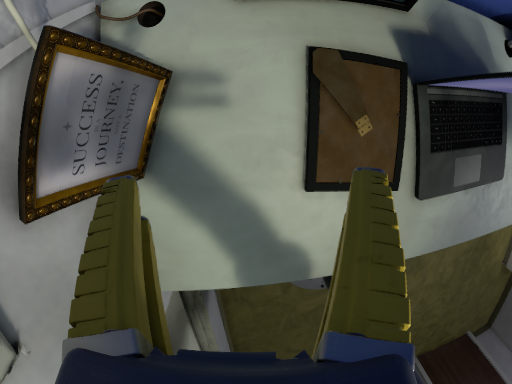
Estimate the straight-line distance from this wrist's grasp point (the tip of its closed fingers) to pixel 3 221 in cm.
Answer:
25.1

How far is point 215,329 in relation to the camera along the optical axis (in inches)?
44.89

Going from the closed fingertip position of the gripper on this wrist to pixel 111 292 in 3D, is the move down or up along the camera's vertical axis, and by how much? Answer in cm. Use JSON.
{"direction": "down", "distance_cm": 2.6}

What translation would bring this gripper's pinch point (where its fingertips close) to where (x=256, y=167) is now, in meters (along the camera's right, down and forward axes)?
(0.008, -0.047, 0.275)

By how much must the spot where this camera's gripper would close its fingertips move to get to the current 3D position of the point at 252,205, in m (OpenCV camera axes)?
(0.001, 0.018, 0.296)

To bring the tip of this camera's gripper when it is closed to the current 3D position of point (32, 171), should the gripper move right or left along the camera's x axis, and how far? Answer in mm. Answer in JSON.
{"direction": "left", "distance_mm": 208}

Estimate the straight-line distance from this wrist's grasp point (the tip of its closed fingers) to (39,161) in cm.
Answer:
21.8

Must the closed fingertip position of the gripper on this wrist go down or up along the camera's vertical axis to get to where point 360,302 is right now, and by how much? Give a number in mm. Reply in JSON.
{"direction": "down", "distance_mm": 25}

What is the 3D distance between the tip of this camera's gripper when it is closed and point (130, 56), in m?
0.249

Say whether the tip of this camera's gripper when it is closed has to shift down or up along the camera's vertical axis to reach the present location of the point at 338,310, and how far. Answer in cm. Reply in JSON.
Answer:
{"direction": "down", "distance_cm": 2.7}

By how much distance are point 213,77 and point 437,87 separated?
0.424 m

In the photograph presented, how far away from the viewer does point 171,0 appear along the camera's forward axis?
323 millimetres

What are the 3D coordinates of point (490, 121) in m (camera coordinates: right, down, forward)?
(0.557, -0.167, 0.394)

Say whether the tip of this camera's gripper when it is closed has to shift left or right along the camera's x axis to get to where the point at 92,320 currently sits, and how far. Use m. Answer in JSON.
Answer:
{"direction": "left", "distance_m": 0.041}

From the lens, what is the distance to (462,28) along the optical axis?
0.342 m

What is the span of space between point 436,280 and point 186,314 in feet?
5.911

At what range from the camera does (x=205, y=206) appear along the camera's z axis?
0.438 meters

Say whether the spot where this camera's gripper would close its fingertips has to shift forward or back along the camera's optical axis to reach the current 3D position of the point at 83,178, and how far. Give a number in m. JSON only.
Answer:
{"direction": "forward", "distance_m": 0.120}

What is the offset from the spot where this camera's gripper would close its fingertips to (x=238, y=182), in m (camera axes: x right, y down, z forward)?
(-0.023, -0.022, 0.282)

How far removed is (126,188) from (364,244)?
0.116 meters
